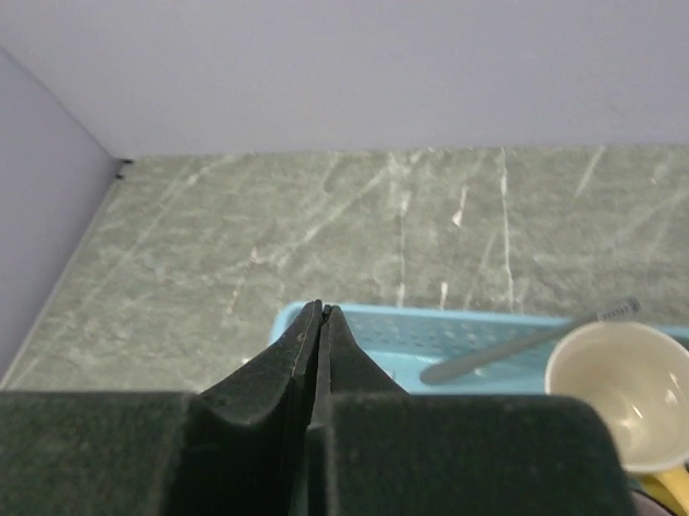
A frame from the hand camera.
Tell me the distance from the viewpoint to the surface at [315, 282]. Estimated at 495mm.
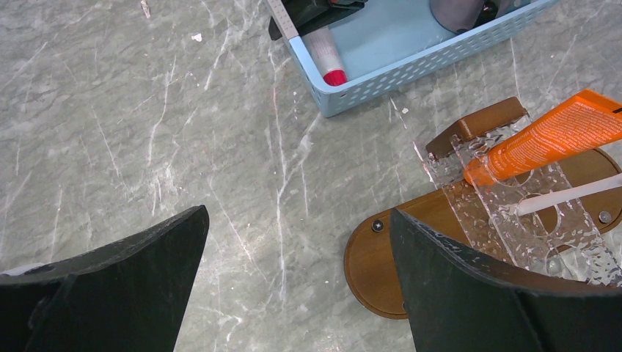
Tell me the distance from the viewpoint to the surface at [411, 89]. Estimated at 369mm.
